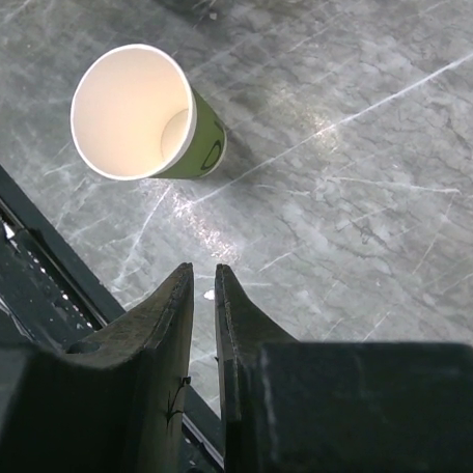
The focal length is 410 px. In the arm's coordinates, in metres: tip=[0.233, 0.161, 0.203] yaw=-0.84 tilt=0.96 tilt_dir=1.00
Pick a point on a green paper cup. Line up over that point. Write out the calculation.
Green paper cup: pixel (142, 124)
Going straight down, the gripper lands at: (298, 252)
Error right in the image ≈ -0.119 m
Error up in the image ≈ 0.104 m
Image right, in the arm's axes = (cos(yaw), sin(yaw)) = (cos(-0.84), sin(-0.84)) = (0.667, -0.745)
Image up, in the arm's axes = (-sin(yaw), cos(yaw)) = (0.745, 0.667)
Move = error right × image right + error up × image up = -0.119 × (0.667, -0.745) + 0.104 × (0.745, 0.667) = (-0.002, 0.158) m
Goal = tip + move = (0.233, 0.161) + (-0.002, 0.158) = (0.231, 0.319) m
Length of the move = √((-0.002)² + 0.158²) = 0.158 m
Lined up before the move (within 0.02 m)? 0.158 ≥ 0.02, so no
